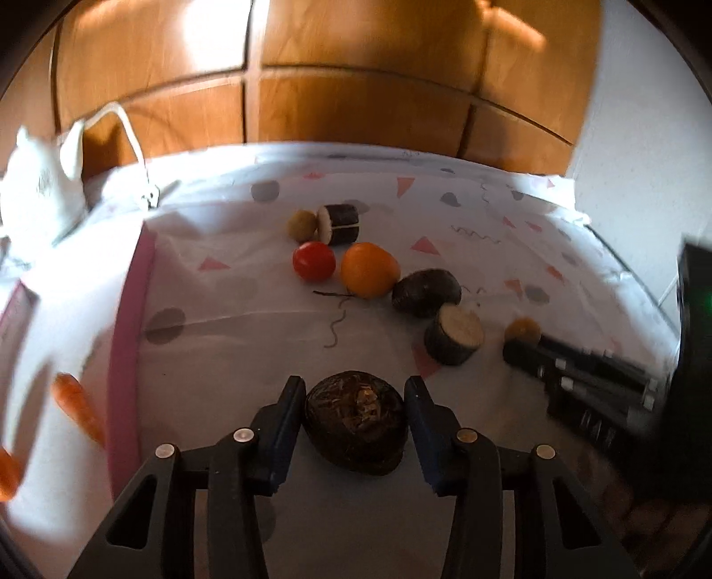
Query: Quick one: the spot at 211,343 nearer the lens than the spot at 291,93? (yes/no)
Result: Yes.
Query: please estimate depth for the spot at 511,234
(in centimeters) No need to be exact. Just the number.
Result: 30
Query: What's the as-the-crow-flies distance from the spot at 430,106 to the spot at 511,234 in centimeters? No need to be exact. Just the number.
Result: 27
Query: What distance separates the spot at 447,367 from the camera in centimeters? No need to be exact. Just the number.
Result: 16
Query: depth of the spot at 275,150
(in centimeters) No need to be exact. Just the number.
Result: 35
